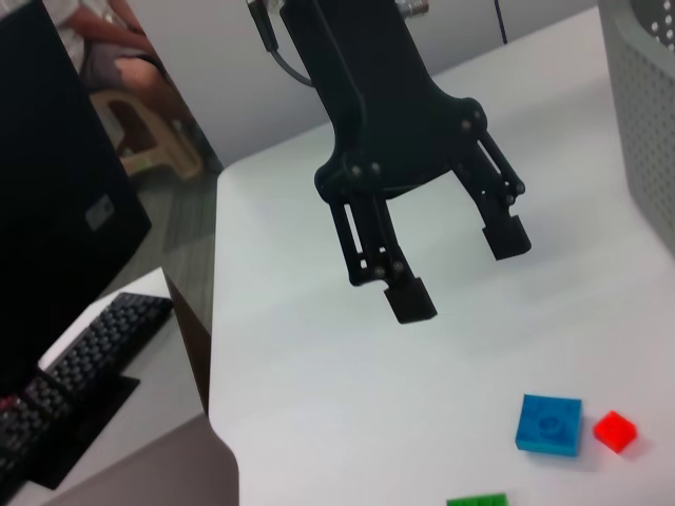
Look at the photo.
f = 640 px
Jaw opening for the blue block? A rough figure will do. Answer: Looks like 3 centimetres.
Quick one: depth of the blue block? A rough figure will do. Answer: It's about 35 centimetres away.
